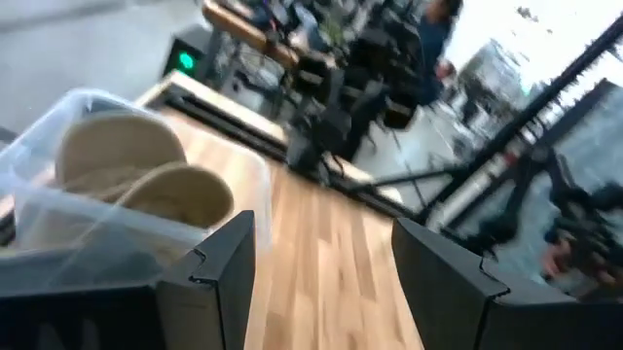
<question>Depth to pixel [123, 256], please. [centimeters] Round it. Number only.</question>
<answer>28</answer>
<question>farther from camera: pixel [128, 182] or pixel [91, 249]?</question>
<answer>pixel [128, 182]</answer>
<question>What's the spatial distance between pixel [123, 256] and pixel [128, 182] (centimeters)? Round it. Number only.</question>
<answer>14</answer>
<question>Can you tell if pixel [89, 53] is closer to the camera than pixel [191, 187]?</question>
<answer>nope</answer>
